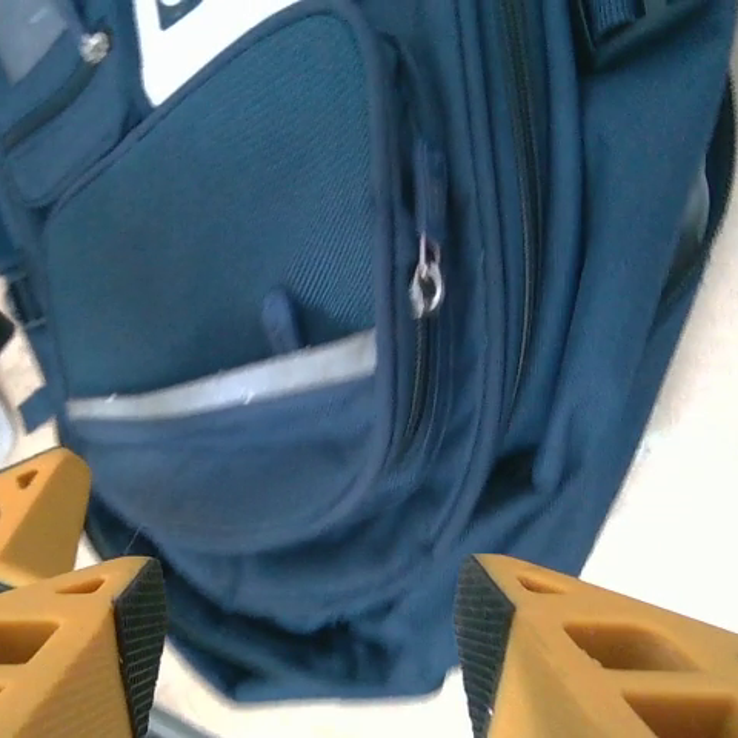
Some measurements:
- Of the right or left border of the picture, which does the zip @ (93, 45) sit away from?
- right
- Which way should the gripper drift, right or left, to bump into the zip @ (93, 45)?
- left
